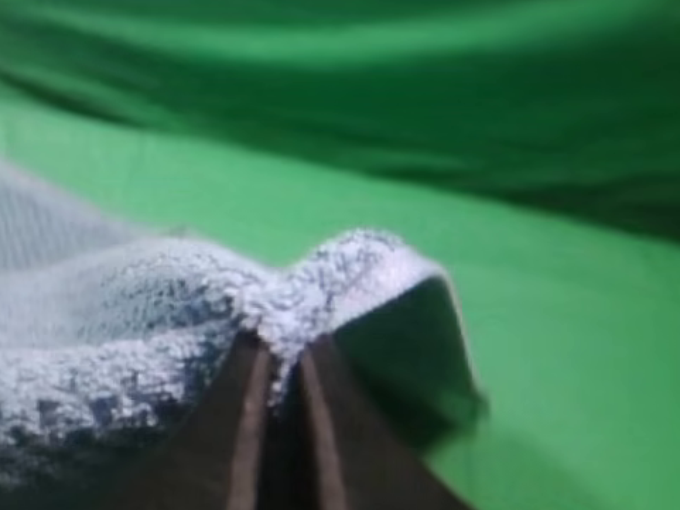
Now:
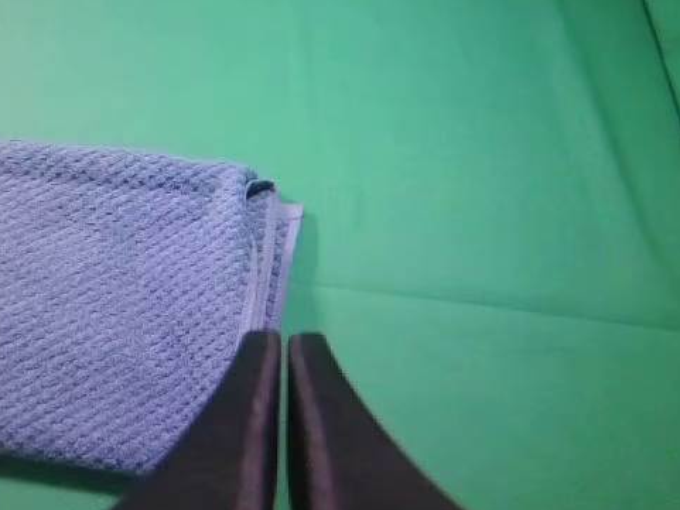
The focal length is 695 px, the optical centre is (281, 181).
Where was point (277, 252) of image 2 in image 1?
out of view
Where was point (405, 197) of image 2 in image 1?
out of view
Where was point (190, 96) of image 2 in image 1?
hidden
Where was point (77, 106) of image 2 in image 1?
hidden
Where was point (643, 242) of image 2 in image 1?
out of view
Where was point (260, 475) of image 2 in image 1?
on the gripper
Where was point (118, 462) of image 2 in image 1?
out of view
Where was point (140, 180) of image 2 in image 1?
out of view
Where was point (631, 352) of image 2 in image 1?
out of view
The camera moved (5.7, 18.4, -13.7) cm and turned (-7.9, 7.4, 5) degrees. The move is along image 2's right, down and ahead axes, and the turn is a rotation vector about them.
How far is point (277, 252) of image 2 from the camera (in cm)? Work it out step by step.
Same point in image 1: out of view, so can't triangulate
Estimated depth ≈ 46.2 cm
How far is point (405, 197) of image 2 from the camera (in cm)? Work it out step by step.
Same point in image 1: out of view, so can't triangulate
Estimated depth ≈ 49.5 cm
